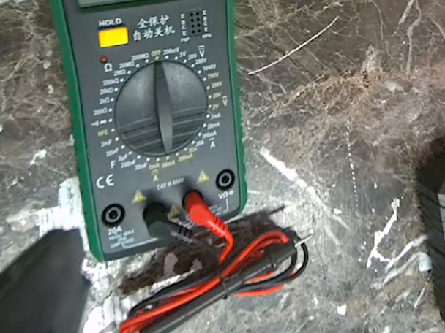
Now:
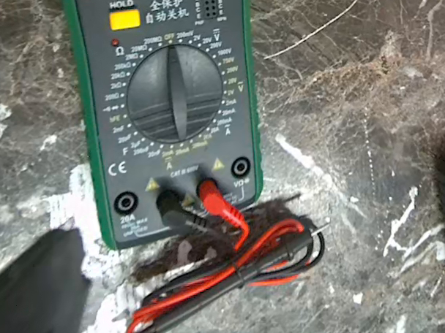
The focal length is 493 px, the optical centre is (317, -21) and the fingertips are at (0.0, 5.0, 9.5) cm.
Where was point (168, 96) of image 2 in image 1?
[155, 111]
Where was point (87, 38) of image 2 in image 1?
[77, 55]
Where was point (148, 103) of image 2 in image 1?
[135, 117]
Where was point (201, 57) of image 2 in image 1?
[187, 72]
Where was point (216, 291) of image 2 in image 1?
[201, 302]
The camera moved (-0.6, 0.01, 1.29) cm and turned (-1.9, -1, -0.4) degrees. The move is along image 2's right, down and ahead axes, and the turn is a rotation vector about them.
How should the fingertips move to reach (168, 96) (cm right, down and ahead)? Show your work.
Match in image 1: (155, 111)
Lens distortion: small
With the camera's turn undone = (155, 111) rotated by (1.9, 1, 0.4) degrees = (165, 92)
Shift in y = 92 − 96 = -4 px, too small to triangulate
Estimated depth ≈ 23.3 cm
Right of the camera ≈ -7.0 cm
Down from the camera ≈ 5.2 cm
From the fingertips = (right, down, depth) − fingertips = (-7.0, 5.2, 23.3) − (0.0, 5.0, 9.5) = (-7.0, 0.2, 13.8) cm
Is that point where the fingertips would close? no
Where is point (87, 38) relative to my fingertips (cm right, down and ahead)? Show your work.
Match in image 1: (77, 55)
Lens distortion: small
With the camera's turn undone = (77, 55) rotated by (1.9, 1, 0.4) degrees = (88, 36)
Shift in y = 36 − 38 = -2 px, too small to triangulate
Estimated depth ≈ 21.4 cm
Right of the camera ≈ -10.0 cm
Down from the camera ≈ 2.4 cm
From the fingertips = (right, down, depth) − fingertips = (-10.0, 2.4, 21.4) − (0.0, 5.0, 9.5) = (-10.0, -2.6, 11.9) cm
Is that point where the fingertips would close? no
